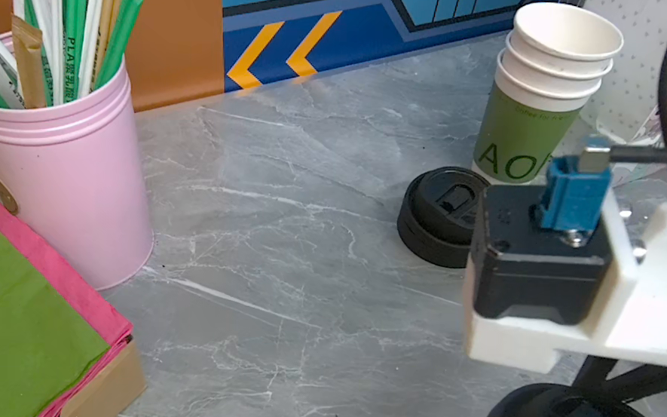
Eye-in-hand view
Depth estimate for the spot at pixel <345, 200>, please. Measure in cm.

51.5 cm.

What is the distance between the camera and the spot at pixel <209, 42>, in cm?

61.9 cm.

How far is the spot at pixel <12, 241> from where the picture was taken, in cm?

34.2 cm.

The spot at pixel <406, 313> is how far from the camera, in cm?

42.3 cm.

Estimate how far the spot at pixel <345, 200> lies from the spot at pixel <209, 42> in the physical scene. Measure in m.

0.258 m.

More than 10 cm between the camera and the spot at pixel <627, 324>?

Yes.

